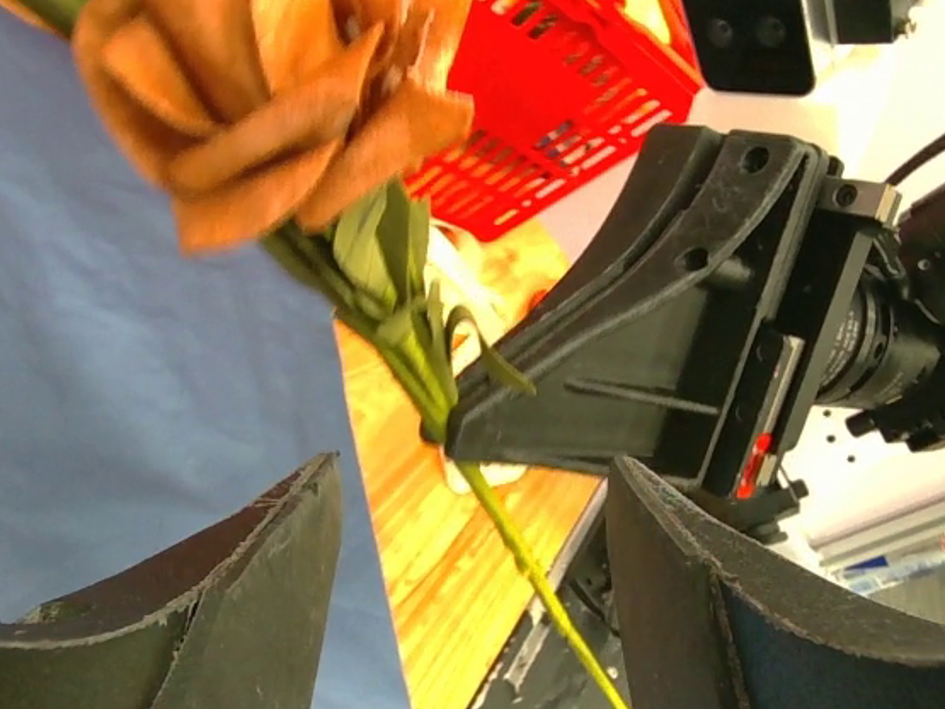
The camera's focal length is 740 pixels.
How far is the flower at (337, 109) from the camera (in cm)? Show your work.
Physical size ≈ 4.5 cm
Opposite edges: (97, 109), (472, 109)
Size in pixels = 472 − 97 = 375 px
Distance = focal length × physical size / size in pixels = 740 × 4.5 / 375 = 8.9 cm
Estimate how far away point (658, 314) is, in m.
0.199
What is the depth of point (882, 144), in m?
0.671
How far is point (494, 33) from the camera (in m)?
0.471
